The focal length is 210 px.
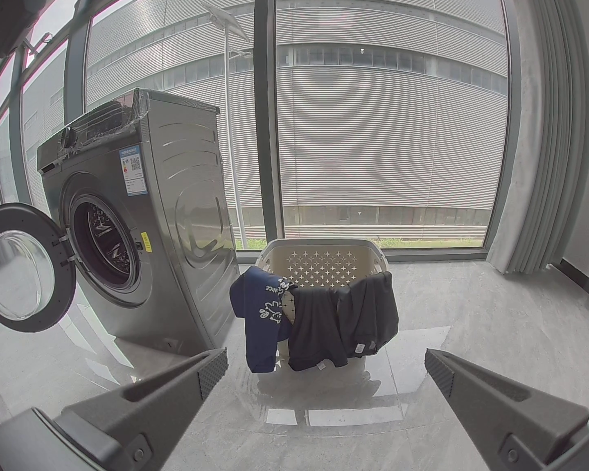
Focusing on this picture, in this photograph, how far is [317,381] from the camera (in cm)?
59.5

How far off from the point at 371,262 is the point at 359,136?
0.728m

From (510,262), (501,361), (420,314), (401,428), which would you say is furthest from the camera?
(510,262)

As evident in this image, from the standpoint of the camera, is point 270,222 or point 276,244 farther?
point 270,222

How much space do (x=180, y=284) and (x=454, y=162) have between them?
1.471 meters

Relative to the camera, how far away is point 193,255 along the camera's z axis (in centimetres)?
61.1

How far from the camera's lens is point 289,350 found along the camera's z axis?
592mm

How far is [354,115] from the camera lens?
1.021 meters

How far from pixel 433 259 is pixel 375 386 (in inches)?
38.29

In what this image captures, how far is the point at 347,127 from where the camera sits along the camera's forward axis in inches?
41.36

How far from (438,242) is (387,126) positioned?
0.833 metres

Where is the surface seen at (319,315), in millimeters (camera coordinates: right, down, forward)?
(63, 210, 532)

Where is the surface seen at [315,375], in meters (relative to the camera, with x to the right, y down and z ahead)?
(0.059, 0.460, 0.615)

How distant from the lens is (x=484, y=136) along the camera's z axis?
0.933 m

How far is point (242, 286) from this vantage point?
595 millimetres

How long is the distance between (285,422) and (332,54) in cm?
154.7

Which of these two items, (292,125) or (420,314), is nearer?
(420,314)

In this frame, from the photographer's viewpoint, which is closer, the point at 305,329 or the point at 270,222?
the point at 305,329

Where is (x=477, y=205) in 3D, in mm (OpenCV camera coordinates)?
(1204, -216, 1105)

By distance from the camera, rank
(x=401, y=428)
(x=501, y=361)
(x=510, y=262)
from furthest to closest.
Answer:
(x=510, y=262) → (x=501, y=361) → (x=401, y=428)

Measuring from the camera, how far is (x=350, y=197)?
120.2 cm

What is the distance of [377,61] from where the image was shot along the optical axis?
2.893 feet

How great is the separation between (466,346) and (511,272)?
779mm
